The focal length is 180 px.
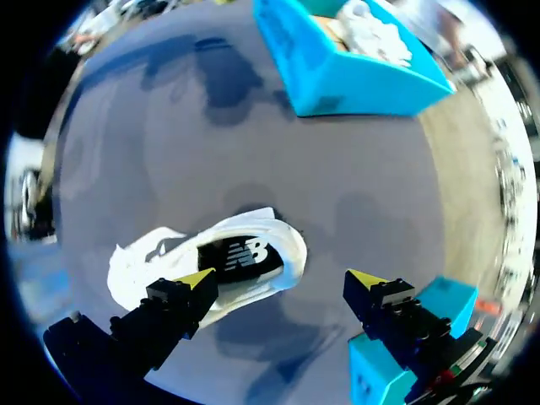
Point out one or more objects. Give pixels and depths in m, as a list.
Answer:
- shoe (212, 261): 0.185 m

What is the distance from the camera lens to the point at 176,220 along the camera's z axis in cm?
21.6

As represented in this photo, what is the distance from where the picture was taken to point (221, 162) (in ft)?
0.751

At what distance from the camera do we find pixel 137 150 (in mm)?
205

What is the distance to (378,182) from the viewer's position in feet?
0.883

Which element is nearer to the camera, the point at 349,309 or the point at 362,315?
the point at 362,315

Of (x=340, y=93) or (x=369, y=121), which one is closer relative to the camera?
(x=340, y=93)

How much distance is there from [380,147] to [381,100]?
8.7cm

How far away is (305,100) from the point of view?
0.205 meters

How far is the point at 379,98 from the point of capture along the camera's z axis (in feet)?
0.677

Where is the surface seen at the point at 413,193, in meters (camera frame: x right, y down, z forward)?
(0.263, -0.028, 0.285)

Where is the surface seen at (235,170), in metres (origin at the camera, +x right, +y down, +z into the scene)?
(-0.062, -0.051, 0.232)

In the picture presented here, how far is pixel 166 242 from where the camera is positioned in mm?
211

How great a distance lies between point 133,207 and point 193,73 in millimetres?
250

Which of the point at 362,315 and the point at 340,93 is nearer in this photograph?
the point at 362,315

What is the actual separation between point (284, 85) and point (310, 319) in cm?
38.5

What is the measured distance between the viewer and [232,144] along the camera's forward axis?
0.760ft

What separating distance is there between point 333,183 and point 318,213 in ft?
0.165
